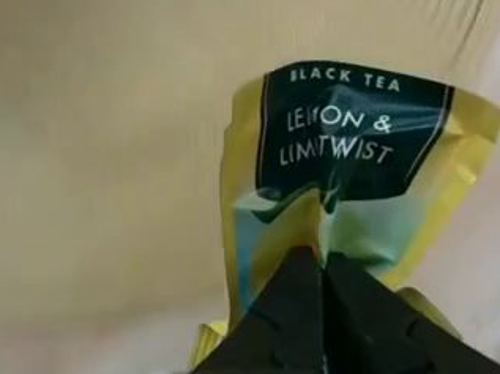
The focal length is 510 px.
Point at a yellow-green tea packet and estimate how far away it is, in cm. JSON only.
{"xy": [360, 141], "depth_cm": 9.8}
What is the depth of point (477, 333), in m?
0.192
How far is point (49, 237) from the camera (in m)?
0.180
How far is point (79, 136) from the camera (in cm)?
18.3
